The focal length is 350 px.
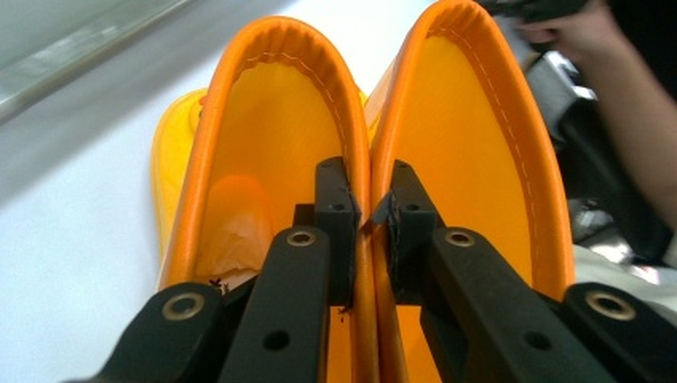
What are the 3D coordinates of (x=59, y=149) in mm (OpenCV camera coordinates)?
(-191, -29, 236)

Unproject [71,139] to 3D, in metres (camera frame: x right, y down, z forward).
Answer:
(-0.186, -0.036, 0.239)

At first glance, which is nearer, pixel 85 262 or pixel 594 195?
pixel 85 262

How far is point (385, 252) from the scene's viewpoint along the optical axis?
0.091 m

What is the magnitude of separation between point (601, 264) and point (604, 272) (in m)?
0.019

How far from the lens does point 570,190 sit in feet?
1.860

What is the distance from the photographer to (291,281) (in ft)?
0.208

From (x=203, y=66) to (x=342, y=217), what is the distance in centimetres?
25.4

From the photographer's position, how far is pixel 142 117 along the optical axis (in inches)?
10.22

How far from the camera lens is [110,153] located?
0.248 meters

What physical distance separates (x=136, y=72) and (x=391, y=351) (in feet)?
0.909

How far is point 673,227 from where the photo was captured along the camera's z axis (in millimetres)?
505

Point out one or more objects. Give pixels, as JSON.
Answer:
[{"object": "paper-like stuffing", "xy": [227, 240]}]

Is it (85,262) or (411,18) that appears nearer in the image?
(85,262)

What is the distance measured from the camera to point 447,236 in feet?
0.255

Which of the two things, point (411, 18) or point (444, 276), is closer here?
point (444, 276)

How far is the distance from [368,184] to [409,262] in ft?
0.087

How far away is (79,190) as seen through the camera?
0.237 m
